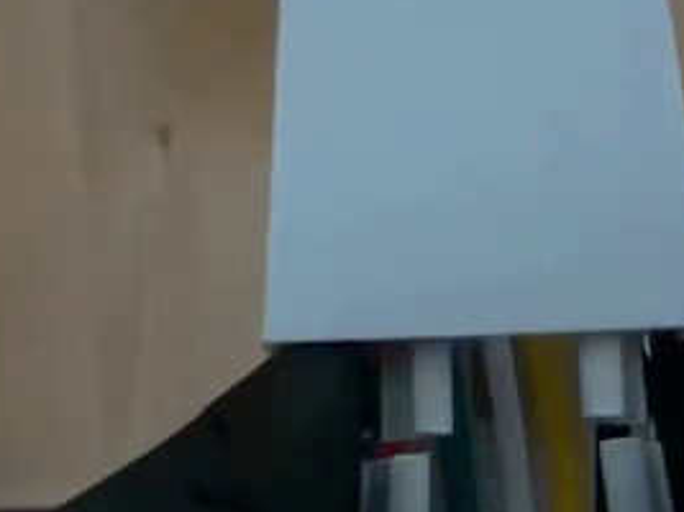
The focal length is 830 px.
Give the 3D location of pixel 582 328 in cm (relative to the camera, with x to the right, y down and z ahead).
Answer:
(2.7, 0.8, 9.1)

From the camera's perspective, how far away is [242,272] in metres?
0.153

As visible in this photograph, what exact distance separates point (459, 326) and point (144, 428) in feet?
0.239

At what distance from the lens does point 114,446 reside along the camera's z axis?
0.146 meters

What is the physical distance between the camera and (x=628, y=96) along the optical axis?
0.325 ft

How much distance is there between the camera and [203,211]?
0.158m

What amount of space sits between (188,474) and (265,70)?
114mm

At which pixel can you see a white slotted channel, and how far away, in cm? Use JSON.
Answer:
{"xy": [477, 47], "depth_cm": 10.4}

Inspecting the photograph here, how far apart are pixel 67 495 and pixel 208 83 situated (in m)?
0.079

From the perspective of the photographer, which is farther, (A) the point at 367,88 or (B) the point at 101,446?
(B) the point at 101,446

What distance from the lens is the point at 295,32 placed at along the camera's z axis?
109mm

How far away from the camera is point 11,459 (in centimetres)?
14.8

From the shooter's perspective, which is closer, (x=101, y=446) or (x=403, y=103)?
(x=403, y=103)

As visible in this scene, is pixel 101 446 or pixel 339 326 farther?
pixel 101 446

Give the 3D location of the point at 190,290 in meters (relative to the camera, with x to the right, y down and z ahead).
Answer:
(-0.026, 0.006, 0.153)

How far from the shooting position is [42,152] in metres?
0.168

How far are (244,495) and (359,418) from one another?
3.2cm

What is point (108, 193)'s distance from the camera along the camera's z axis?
0.163 m
